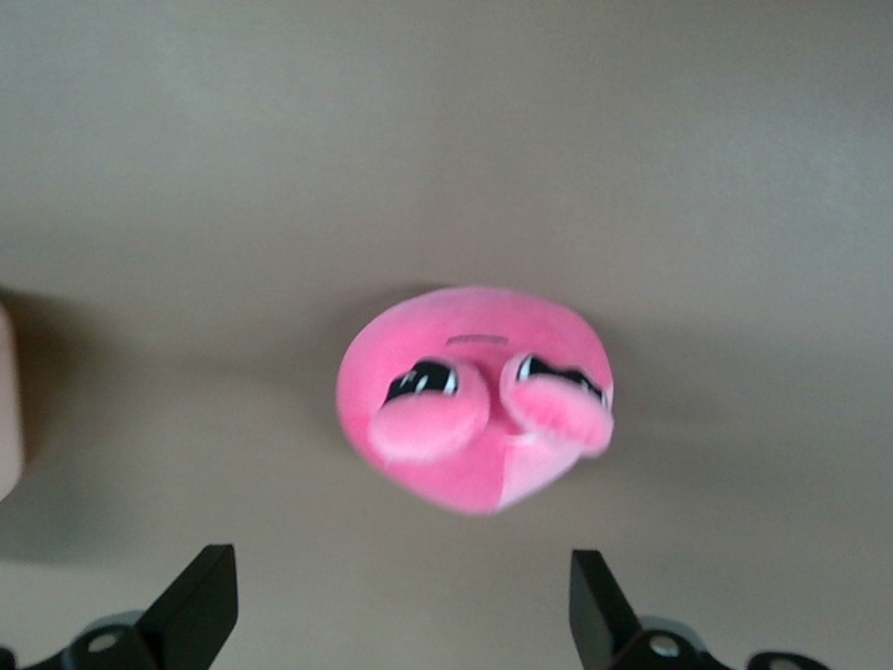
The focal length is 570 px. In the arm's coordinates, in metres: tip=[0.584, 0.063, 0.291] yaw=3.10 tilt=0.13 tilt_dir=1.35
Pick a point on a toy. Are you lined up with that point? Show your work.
Toy: at (474, 396)
Where the gripper would land: (425, 436)
Gap right in the image ≈ 0.022 m
Gap up in the image ≈ 0.014 m
Image right, in the arm's axes = (cos(yaw), sin(yaw)) = (cos(3.10), sin(3.10)) = (-0.999, 0.042)
Image up, in the arm's axes = (-sin(yaw), cos(yaw)) = (-0.042, -0.999)
Move = gap right × image right + gap up × image up = 0.022 × (-0.999, 0.042) + 0.014 × (-0.042, -0.999) = (-0.023, -0.013) m
Goal = tip + move = (0.584, 0.063) + (-0.023, -0.013) = (0.561, 0.050) m
Distance to move = √((-0.023)² + (-0.013)²) = 0.026 m
Lined up (within 0.02 m)? 0.026 ≥ 0.02, so no
